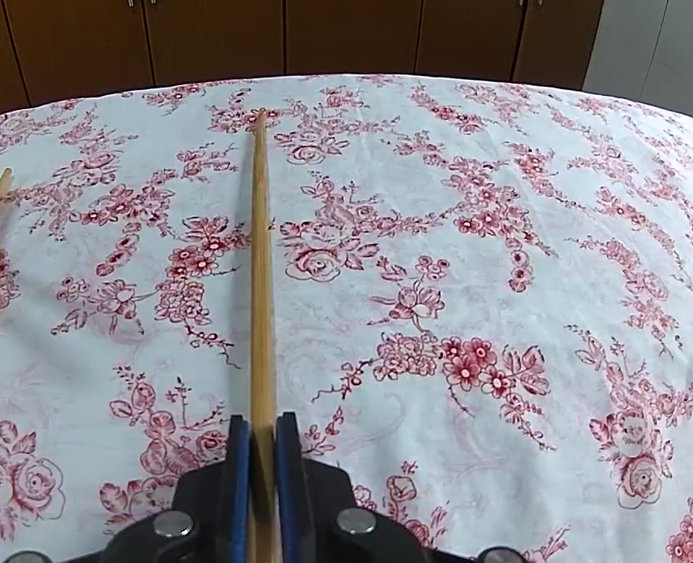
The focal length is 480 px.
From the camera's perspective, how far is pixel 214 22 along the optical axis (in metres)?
1.120

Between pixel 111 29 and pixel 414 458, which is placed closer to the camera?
pixel 414 458

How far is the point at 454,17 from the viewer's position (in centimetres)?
129.6

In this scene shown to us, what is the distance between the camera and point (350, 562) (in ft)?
0.235

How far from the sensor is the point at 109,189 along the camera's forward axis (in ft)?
0.655

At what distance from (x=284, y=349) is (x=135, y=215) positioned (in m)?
0.094

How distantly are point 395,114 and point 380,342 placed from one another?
0.172 metres

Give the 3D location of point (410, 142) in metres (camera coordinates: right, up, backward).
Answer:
(0.037, 0.076, -0.253)

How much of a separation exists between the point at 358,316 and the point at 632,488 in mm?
113

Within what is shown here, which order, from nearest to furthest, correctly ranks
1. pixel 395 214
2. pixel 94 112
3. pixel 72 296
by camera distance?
pixel 72 296, pixel 395 214, pixel 94 112

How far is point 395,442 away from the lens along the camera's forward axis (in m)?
0.131

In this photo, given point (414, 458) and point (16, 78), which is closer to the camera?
point (414, 458)

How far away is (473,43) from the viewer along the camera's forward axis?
4.520ft

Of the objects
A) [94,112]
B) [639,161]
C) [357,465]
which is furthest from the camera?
[639,161]

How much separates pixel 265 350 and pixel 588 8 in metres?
1.830

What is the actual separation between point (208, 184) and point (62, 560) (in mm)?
165

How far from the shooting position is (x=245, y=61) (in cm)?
123.7

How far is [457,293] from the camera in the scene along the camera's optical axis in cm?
17.6

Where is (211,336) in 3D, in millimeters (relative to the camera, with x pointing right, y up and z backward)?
(-44, -18, -149)

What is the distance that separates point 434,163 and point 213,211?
116mm

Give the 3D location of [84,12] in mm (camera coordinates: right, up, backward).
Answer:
(-644, 728, -962)

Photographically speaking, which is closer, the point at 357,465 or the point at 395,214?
the point at 357,465

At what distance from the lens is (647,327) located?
0.176m
